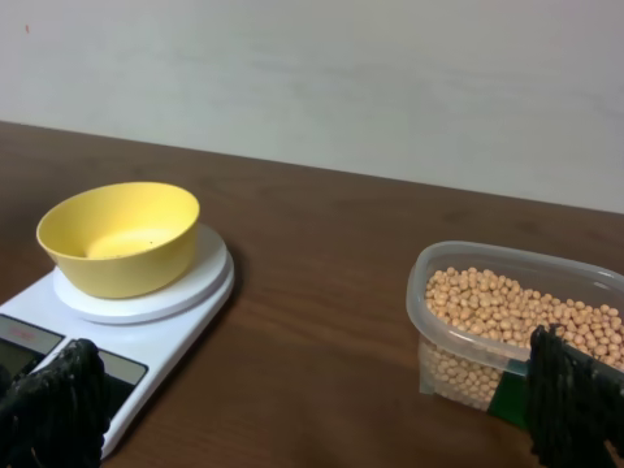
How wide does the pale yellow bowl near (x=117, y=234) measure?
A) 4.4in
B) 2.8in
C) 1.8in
A) 4.4in
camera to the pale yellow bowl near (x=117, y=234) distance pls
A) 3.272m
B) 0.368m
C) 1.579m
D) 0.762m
B) 0.368m
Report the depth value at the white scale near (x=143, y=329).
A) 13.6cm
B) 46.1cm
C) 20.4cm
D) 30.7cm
D) 30.7cm
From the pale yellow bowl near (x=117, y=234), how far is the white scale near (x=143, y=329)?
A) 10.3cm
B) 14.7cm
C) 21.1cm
A) 10.3cm
